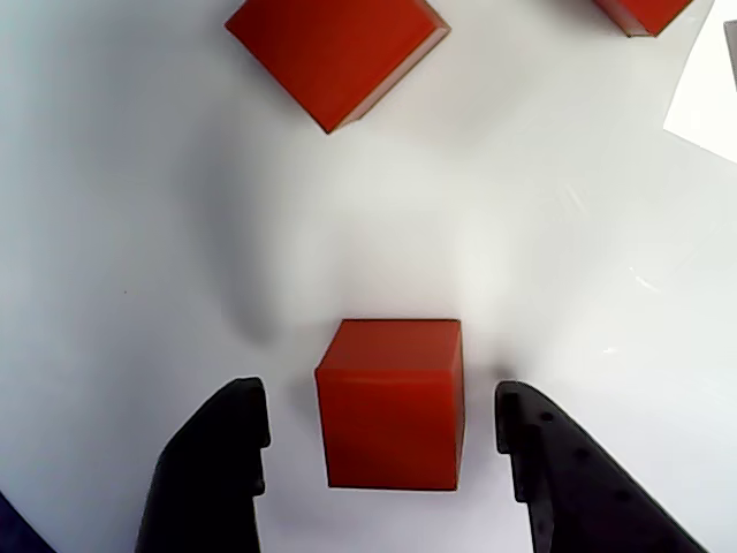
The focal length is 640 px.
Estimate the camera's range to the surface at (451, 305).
0.109m
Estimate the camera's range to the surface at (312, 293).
0.112m
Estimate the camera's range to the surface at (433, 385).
0.089m
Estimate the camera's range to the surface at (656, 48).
0.092m
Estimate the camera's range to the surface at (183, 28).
0.101m
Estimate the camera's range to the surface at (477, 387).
0.113m
